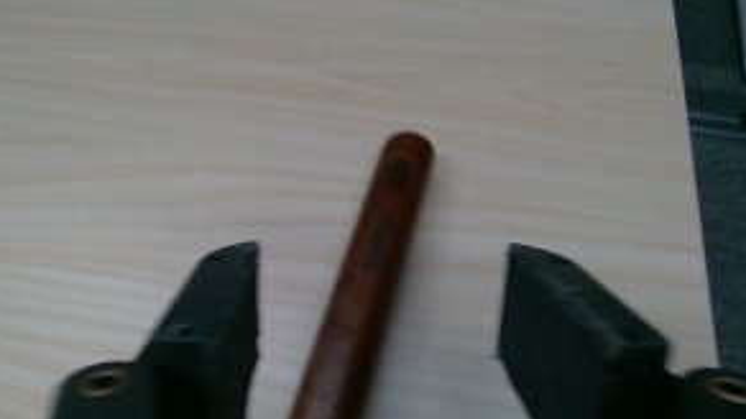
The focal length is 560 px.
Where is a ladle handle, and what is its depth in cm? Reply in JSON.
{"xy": [356, 320], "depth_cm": 14.3}
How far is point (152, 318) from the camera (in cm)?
16.8
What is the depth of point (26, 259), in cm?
18.5
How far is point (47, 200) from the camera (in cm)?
19.8
